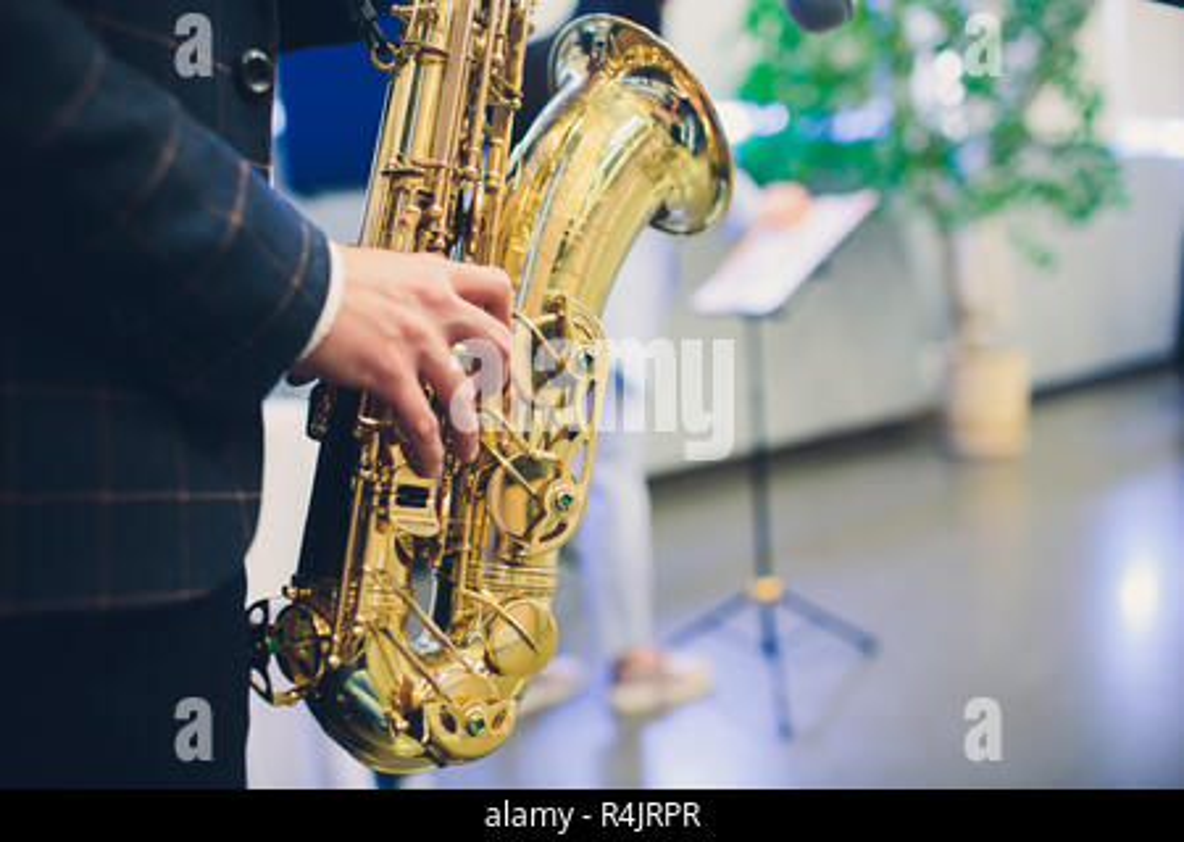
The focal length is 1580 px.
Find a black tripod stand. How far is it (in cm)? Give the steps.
Position in the image: (761, 564)
Edges: (745, 317), (788, 738)
Apparent size = sqrt((788 - 745)^2 + (738 - 317)^2) = 423 px
True size ≈ 95.7 cm
Depth = focal length * true size / apparent size = 1580 * 95.7 / 423 = 357.5 cm
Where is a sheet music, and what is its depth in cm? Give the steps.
Position in the image: (782, 259)
Edges: (695, 311), (874, 193)
Apparent size = sqrt((874 - 695)^2 + (311 - 193)^2) = 214 px
True size ≈ 46.8 cm
Depth = focal length * true size / apparent size = 1580 * 46.8 / 214 = 345.5 cm
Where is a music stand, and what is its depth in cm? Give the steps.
Position in the image: (756, 309)
Edges: (782, 735), (819, 198)
Apparent size = sqrt((819 - 782)^2 + (735 - 198)^2) = 538 px
True size ≈ 117.3 cm
Depth = focal length * true size / apparent size = 1580 * 117.3 / 538 = 344.5 cm
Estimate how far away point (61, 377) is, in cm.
172.9
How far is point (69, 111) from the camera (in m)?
1.680
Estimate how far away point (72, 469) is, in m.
1.728
